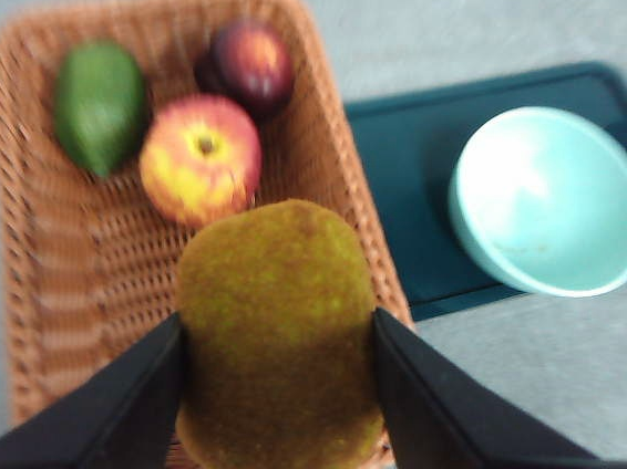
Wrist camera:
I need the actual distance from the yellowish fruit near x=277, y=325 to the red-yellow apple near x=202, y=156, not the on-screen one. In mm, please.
About 172 mm.
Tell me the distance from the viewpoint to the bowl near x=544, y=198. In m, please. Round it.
About 0.36 m.
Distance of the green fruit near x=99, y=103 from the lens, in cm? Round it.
About 29 cm.
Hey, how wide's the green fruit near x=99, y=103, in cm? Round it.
About 5 cm.
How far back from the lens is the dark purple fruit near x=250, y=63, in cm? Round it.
About 30 cm.
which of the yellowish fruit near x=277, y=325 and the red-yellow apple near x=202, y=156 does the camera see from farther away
The red-yellow apple.
